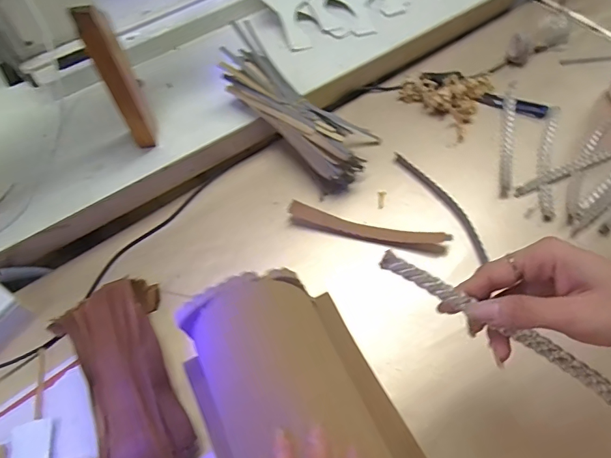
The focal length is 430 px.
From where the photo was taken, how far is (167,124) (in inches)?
22.49

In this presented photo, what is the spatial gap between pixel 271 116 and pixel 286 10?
0.23 meters

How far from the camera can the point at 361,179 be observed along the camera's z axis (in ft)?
1.80

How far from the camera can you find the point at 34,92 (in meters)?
0.62

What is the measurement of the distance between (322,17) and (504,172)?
0.36 metres

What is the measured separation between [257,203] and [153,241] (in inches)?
5.19

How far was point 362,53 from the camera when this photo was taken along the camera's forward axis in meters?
0.64

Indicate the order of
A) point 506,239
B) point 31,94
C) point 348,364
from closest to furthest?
point 348,364 < point 506,239 < point 31,94

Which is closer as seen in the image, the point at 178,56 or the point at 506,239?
the point at 506,239

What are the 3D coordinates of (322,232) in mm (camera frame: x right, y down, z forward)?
(20, 4, 505)

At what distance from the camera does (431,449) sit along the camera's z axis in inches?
14.98

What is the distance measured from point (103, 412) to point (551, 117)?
0.62 metres

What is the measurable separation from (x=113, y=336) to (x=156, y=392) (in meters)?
0.07

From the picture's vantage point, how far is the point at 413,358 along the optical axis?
424 millimetres

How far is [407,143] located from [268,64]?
20.5cm

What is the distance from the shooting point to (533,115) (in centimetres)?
57.4

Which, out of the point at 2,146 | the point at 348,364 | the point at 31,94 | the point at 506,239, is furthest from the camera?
the point at 31,94

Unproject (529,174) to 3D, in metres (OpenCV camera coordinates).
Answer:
(0.273, -0.066, 0.525)

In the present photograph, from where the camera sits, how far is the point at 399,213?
517mm

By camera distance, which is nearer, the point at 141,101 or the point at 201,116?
the point at 141,101

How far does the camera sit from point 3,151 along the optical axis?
0.54m

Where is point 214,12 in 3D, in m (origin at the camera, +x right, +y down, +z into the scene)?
(-0.138, -0.329, 0.652)
